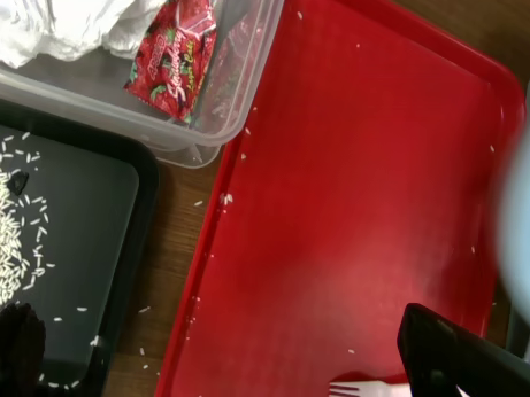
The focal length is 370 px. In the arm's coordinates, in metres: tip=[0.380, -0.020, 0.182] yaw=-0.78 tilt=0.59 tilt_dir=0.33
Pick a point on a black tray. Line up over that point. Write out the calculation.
Black tray: pixel (97, 178)
Spot straight below the gripper: (146, 253)
Error right in the picture: about -0.037 m
Error up in the picture: about 0.055 m
Picture right, in the arm's axes = (cos(yaw), sin(yaw)) = (cos(-0.78), sin(-0.78)) = (0.711, -0.703)
Picture up, in the arm's axes = (-sin(yaw), cos(yaw)) = (0.703, 0.711)
Move = error right * picture right + error up * picture up = -0.037 * (0.711, -0.703) + 0.055 * (0.703, 0.711) = (0.012, 0.065) m
New position = tip + move = (0.380, -0.020) + (0.012, 0.065) = (0.392, 0.045) m
Distance to move = sqrt(0.012^2 + 0.065^2) = 0.066 m
Lined up to begin with (within 0.02 m)? 0.066 >= 0.02, so no
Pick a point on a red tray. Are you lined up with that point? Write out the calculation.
Red tray: pixel (385, 122)
Spot straight below the gripper: (146, 253)
Error right in the picture: about 0.216 m
Error up in the picture: about 0.118 m
Picture right, in the arm's axes = (cos(yaw), sin(yaw)) = (cos(-0.78), sin(-0.78)) = (0.711, -0.703)
Picture up, in the arm's axes = (-sin(yaw), cos(yaw)) = (0.703, 0.711)
Move = error right * picture right + error up * picture up = 0.216 * (0.711, -0.703) + 0.118 * (0.703, 0.711) = (0.237, -0.068) m
New position = tip + move = (0.380, -0.020) + (0.237, -0.068) = (0.617, -0.088) m
Distance to move = sqrt(0.237^2 + (-0.068)^2) = 0.247 m
Lined up (within 0.02 m)? 0.247 >= 0.02, so no
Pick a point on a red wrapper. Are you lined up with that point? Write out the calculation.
Red wrapper: pixel (176, 47)
Spot straight below the gripper: (146, 253)
Error right in the picture: about 0.016 m
Error up in the picture: about 0.152 m
Picture right, in the arm's axes = (cos(yaw), sin(yaw)) = (cos(-0.78), sin(-0.78)) = (0.711, -0.703)
Picture up, in the arm's axes = (-sin(yaw), cos(yaw)) = (0.703, 0.711)
Move = error right * picture right + error up * picture up = 0.016 * (0.711, -0.703) + 0.152 * (0.703, 0.711) = (0.118, 0.097) m
New position = tip + move = (0.380, -0.020) + (0.118, 0.097) = (0.498, 0.077) m
Distance to move = sqrt(0.118^2 + 0.097^2) = 0.153 m
Lined up (within 0.02 m)? 0.153 >= 0.02, so no
